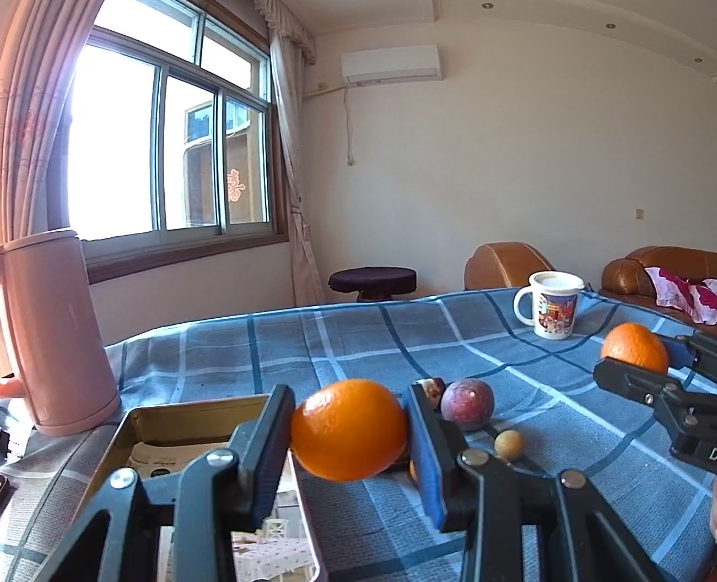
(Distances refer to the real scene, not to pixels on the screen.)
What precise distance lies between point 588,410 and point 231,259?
183.7 centimetres

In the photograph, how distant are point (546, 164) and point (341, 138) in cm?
165.9

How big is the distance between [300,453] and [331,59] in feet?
10.19

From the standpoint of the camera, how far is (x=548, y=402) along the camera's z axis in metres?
0.31

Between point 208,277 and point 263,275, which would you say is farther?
point 263,275

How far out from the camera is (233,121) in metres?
1.94

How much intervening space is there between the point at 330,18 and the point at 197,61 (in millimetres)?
1416

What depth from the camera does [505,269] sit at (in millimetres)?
1410

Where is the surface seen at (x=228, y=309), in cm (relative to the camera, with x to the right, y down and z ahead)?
(-72.1, 9.7, 177.3)

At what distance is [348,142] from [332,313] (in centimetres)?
237.8

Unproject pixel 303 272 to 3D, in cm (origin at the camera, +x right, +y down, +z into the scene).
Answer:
(-41.6, -13.9, 252.7)

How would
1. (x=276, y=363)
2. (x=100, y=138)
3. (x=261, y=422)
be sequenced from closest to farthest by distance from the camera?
(x=261, y=422)
(x=276, y=363)
(x=100, y=138)

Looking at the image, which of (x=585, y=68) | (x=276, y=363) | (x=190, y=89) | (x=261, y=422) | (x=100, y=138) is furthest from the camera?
(x=585, y=68)

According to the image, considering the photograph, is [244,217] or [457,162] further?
[457,162]

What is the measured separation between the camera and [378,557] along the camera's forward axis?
0.515ft

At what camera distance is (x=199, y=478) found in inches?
2.47

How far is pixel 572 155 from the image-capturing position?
213.6 cm

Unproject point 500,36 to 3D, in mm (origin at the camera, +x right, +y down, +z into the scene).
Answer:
(1209, -2159, 2047)

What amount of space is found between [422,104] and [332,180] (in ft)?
3.18

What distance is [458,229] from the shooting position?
2.49 metres

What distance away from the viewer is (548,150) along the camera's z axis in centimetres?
218.1

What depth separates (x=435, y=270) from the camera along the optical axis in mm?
2591
